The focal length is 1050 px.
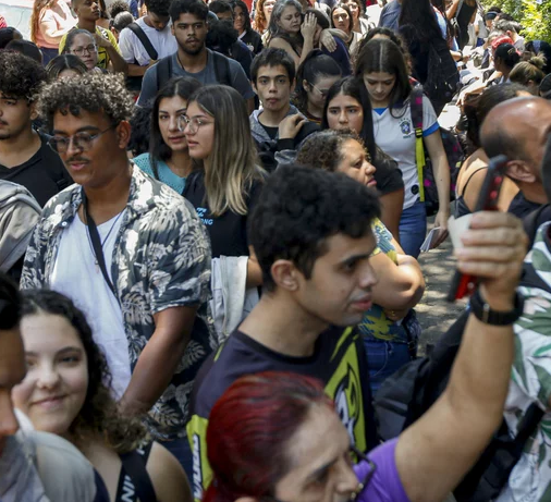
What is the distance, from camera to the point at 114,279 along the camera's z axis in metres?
3.63

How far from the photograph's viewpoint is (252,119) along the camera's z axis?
6.89 m

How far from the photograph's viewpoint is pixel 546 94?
5.38 meters

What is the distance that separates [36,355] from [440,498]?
1.10 meters

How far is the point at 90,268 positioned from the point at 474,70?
10.8 metres

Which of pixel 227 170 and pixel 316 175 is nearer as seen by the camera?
pixel 316 175

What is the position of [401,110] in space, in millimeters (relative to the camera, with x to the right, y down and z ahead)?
(777, -867, 6489)

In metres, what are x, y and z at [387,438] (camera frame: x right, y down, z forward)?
(0.37, 0.61, 3.44)

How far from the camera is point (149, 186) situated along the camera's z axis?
3759mm

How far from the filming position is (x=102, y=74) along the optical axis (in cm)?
411

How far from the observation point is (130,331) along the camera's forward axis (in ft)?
11.9

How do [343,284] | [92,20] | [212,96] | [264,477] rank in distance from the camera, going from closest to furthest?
[264,477]
[343,284]
[212,96]
[92,20]

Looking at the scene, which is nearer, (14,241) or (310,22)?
(14,241)

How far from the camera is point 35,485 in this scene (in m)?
1.96

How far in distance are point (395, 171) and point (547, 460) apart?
2.65 m

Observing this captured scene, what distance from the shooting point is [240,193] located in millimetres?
4518

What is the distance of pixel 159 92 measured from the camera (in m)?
5.66

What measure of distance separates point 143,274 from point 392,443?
1.46m

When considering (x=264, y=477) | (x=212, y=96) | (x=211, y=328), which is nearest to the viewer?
(x=264, y=477)

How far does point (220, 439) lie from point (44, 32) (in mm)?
8569

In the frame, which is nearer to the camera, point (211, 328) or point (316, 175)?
point (316, 175)

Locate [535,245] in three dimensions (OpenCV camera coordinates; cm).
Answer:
(72, -2, 290)

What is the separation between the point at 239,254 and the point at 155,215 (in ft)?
2.76
